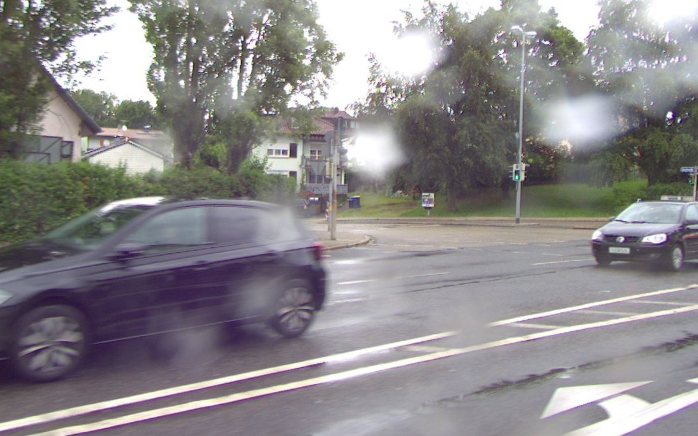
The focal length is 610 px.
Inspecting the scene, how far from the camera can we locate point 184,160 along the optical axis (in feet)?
57.9

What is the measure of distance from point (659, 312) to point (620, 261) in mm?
6374

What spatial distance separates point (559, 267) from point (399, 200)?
146 ft

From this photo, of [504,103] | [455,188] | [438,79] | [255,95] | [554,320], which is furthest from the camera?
[455,188]

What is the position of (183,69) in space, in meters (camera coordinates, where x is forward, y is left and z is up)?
(16.30, 4.61, 3.99)

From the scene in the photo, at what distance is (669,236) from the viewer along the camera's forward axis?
13.9 metres

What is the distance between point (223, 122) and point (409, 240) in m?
6.26

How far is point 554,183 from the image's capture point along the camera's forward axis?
5994 centimetres

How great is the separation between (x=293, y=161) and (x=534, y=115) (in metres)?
23.7

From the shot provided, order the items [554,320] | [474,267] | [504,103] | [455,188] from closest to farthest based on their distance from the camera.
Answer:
[554,320], [474,267], [504,103], [455,188]

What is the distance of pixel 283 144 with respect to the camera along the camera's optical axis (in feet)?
202

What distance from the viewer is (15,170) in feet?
36.9

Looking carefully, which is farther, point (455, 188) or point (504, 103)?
point (455, 188)

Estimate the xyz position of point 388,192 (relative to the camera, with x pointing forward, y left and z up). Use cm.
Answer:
(6324, -381, 257)

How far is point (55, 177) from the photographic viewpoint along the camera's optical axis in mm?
11982

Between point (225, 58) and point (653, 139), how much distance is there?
36.0m

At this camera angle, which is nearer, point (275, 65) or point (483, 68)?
point (275, 65)

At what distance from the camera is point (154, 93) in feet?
54.5

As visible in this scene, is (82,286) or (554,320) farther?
(554,320)

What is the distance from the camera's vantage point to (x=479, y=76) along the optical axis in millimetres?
46427

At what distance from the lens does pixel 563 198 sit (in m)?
53.5

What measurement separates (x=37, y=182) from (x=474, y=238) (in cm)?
1284

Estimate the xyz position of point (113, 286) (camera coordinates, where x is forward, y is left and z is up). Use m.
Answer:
(5.28, 2.12, -0.60)
